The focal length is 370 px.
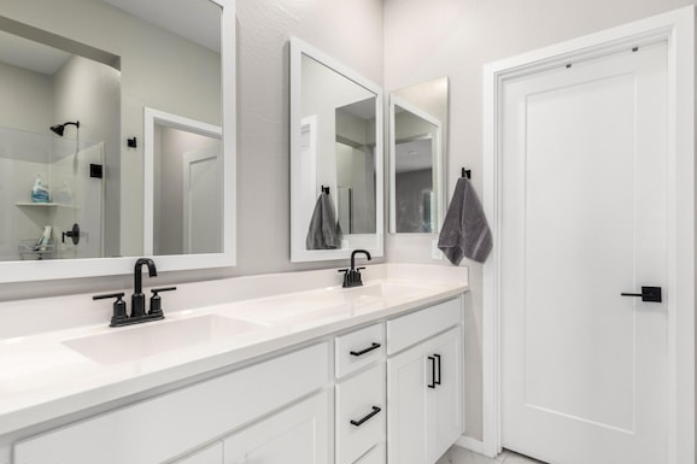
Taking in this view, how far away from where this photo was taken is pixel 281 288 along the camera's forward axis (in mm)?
1656

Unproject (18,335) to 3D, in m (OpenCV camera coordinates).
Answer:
(-0.87, 0.27, 1.00)

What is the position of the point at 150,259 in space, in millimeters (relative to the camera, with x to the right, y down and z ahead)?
(-646, 91, 1222)

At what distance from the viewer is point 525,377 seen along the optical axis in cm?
190

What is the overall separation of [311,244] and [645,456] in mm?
1788

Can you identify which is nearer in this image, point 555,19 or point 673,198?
point 673,198

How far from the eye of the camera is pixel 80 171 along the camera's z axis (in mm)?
1124

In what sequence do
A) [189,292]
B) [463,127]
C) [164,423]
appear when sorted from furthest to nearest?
[463,127] → [189,292] → [164,423]

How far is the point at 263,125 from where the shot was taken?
162 centimetres

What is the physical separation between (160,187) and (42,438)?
2.88ft

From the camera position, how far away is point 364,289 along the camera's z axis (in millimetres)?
1961

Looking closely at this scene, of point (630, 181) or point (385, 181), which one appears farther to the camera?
point (385, 181)

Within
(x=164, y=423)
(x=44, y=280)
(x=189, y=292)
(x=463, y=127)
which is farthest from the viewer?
(x=463, y=127)

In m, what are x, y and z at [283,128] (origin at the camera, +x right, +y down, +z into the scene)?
(-0.29, -0.48, 1.70)

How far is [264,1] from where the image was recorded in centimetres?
163

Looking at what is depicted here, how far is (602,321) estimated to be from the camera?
1692 millimetres

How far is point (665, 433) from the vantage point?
1.53 meters

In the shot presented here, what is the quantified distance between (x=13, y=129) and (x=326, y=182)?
1.19 m

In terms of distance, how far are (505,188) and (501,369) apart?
982 mm

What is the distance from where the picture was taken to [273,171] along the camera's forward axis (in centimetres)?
166

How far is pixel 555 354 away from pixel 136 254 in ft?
6.28

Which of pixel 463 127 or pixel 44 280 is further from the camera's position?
pixel 463 127

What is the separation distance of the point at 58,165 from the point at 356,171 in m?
1.37
